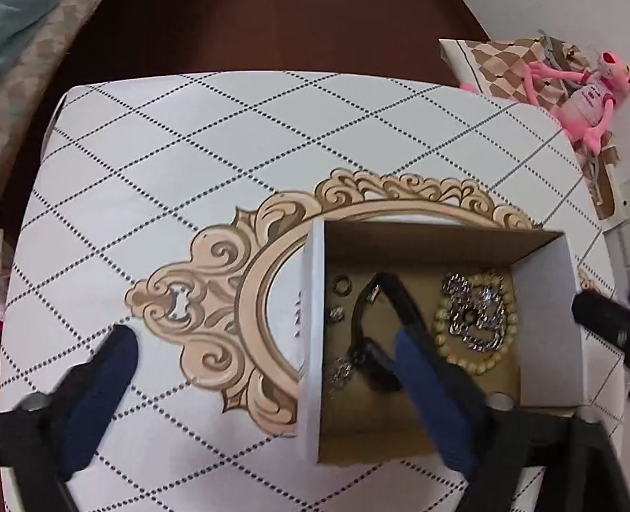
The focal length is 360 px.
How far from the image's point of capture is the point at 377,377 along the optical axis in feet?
0.71

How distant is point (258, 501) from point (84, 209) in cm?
24.9

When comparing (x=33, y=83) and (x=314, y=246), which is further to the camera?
(x=33, y=83)

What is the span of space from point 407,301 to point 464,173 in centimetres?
14.0

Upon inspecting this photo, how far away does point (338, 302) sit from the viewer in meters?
0.24

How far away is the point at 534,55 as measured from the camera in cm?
65.8

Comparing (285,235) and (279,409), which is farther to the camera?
(285,235)

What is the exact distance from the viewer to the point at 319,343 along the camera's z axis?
15.9cm

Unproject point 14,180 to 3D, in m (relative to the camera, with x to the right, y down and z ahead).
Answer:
(-0.426, -0.102, 0.363)

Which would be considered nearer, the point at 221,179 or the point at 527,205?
the point at 221,179

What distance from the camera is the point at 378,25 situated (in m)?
1.03

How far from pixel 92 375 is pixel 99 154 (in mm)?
247

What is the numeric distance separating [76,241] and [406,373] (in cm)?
24.4

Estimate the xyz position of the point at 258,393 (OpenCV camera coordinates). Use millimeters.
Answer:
(-34, 88, 214)

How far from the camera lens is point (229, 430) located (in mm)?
203

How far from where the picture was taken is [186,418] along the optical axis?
0.20m

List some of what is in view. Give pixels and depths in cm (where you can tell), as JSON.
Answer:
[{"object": "black watch", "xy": [377, 332]}, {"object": "patterned table", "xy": [175, 159], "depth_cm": 25.8}, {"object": "beige bead bracelet", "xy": [488, 363]}, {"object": "white cardboard box", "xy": [550, 298], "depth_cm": 21.3}]

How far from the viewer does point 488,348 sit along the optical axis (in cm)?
23.7
